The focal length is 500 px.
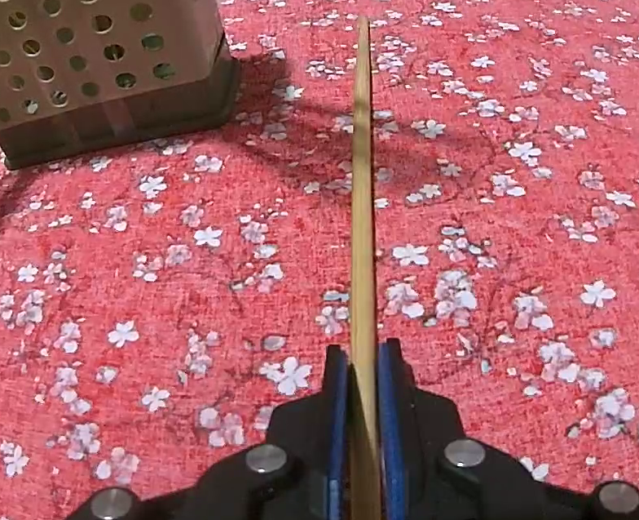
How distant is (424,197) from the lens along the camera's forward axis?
16.6cm

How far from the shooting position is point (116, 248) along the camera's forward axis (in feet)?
0.568

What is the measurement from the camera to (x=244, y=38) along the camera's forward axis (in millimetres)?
256

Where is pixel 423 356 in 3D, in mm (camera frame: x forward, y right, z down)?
(130, 27, 26)

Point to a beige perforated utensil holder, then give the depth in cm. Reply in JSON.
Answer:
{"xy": [63, 7], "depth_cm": 15.8}

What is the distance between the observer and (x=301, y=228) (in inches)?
6.50

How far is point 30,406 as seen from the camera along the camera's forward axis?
0.138m

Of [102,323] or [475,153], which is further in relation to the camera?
[475,153]

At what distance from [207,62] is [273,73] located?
0.045 metres

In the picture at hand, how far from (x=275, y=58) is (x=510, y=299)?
170mm

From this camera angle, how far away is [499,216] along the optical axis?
15.5 cm

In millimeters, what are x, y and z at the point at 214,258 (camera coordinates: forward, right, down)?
(163, -35, 0)

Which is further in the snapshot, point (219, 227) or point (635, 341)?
point (219, 227)

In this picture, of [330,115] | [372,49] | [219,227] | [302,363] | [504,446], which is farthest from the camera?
[372,49]

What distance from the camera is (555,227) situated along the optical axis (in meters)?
0.149

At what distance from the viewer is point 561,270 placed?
139mm

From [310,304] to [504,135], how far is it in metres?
0.101

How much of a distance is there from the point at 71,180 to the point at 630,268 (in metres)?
0.224
